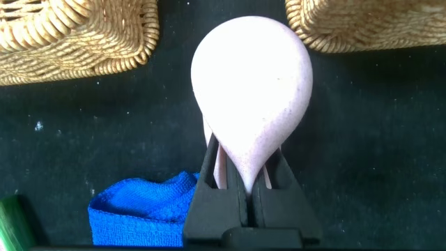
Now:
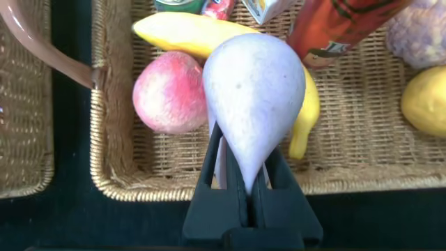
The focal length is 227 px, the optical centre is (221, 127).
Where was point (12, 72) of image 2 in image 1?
out of view
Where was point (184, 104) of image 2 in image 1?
out of view
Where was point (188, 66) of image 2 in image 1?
out of view
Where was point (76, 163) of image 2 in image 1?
[191, 19]
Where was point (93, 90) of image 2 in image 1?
out of view
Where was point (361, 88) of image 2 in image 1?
out of view
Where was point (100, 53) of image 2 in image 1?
out of view
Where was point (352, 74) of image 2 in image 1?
out of view
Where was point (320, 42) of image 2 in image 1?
out of view
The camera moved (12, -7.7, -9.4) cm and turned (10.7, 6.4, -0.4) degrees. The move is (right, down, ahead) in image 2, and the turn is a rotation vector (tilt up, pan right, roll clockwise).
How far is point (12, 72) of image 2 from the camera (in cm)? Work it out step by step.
In image 1: out of view, so can't triangulate
Depth: about 19.4 cm
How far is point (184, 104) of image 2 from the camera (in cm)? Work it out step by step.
In image 1: out of view, so can't triangulate
Depth: about 17.7 cm
